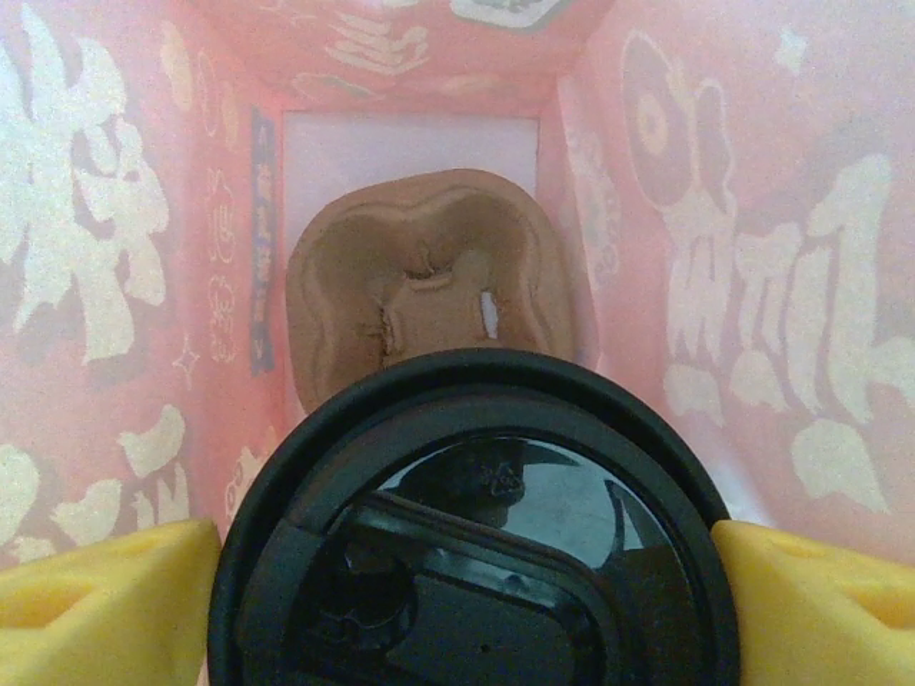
What left/right and up/down correction puts the black lid @ x=479, y=543 dead ahead of the jaws, in inches? 0.1 inches to the right, 0.5 inches up.
